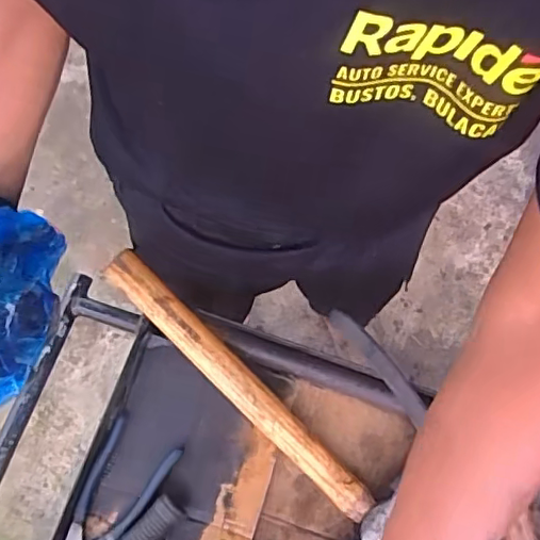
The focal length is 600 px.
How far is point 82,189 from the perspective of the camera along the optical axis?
1.515m

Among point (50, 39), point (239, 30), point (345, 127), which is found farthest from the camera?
point (50, 39)

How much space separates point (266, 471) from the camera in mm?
609

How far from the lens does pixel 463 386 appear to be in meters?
0.360

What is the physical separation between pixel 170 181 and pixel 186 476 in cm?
29.8

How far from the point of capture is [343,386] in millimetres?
622

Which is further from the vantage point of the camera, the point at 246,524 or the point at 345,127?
the point at 246,524

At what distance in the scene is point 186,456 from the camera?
0.611 metres

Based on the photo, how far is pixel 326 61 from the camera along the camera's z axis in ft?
0.876

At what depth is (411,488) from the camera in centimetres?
36.9

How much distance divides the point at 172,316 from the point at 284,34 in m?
0.384

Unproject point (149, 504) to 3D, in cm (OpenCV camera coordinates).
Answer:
(-11.7, 22.8, 58.0)

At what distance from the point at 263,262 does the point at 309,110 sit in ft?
1.074

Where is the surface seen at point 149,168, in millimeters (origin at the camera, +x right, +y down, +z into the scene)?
(-106, -89, 529)

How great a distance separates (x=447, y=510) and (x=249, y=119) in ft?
0.819

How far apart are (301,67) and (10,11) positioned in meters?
0.299

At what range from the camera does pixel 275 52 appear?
0.272 metres

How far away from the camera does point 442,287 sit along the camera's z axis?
155.6 centimetres

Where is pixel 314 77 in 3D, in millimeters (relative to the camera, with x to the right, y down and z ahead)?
(20, -88, 277)

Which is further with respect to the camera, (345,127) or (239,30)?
(345,127)

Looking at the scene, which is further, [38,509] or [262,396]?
[38,509]

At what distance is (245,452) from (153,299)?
18.2 centimetres

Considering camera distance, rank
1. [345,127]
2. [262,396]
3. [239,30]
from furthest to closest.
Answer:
[262,396] → [345,127] → [239,30]
